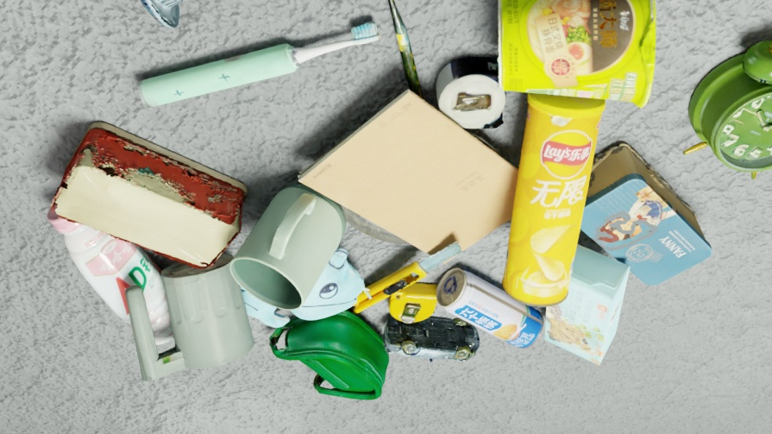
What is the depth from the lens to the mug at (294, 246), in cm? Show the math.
Edge pixels: (321, 195), (258, 298)
Real span parallel to the image plane ≈ 12.0 cm
Span in the image = √((321 - 258)² + (298 - 195)²) = 121 px
Focal length ≈ 790 px
Distance = focal length × real span / span in the image = 790 × 12.0 / 121 = 78.3 cm
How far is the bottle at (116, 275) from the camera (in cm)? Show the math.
Edge pixels: (49, 212), (167, 350)
Real span parallel to the image plane ≈ 19.5 cm
Span in the image = √((167 - 49)² + (350 - 212)²) = 182 px
Distance = focal length × real span / span in the image = 790 × 19.5 / 182 = 84.6 cm
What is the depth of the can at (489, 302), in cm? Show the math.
Edge pixels: (438, 281), (539, 334)
Real span parallel to the image plane ≈ 13.6 cm
Span in the image = √((539 - 438)² + (334 - 281)²) = 114 px
Distance = focal length × real span / span in the image = 790 × 13.6 / 114 = 94.2 cm
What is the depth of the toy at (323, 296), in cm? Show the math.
Edge pixels: (248, 315), (357, 270)
Real span parallel to the image plane ≈ 13.4 cm
Span in the image = √((357 - 248)² + (315 - 270)²) = 118 px
Distance = focal length × real span / span in the image = 790 × 13.4 / 118 = 89.7 cm
